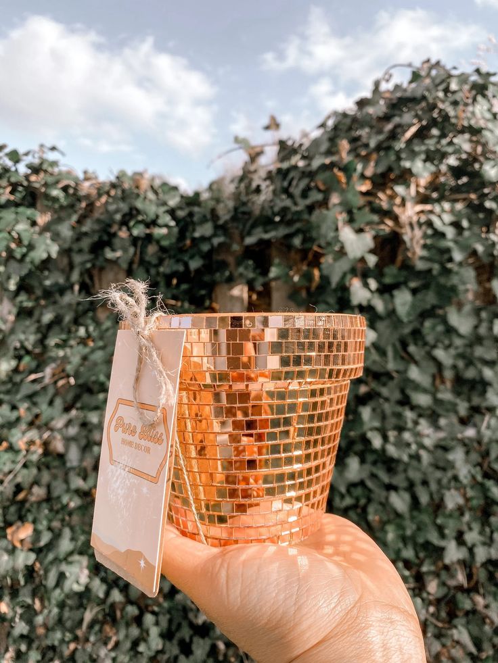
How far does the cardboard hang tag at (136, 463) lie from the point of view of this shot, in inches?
The camera sees the cardboard hang tag at (136, 463) at a depth of 8.0 inches.

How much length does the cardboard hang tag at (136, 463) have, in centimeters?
The longest side of the cardboard hang tag at (136, 463) is approximately 10.2 centimeters.

